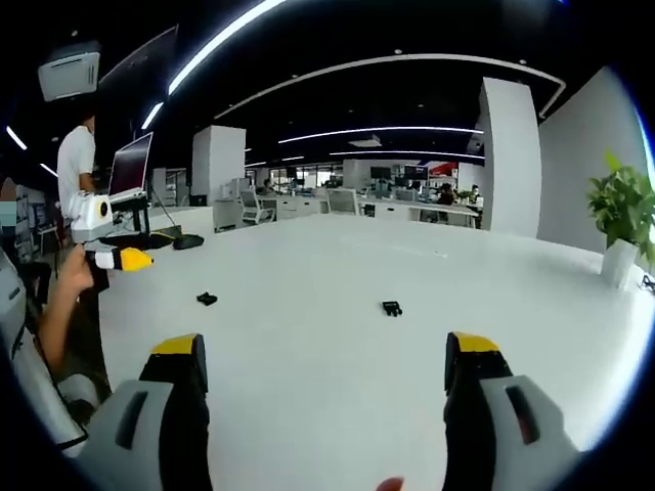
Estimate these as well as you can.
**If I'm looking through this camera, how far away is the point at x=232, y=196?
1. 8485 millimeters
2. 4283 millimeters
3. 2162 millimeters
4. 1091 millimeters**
2

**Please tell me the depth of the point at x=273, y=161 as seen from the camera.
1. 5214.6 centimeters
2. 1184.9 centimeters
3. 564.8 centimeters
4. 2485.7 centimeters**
3

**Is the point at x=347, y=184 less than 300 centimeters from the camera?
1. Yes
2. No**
2

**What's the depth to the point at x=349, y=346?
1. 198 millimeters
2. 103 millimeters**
1

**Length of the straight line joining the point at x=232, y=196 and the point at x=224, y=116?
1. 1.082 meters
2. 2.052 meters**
2

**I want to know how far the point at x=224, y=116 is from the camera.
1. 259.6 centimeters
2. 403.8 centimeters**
2

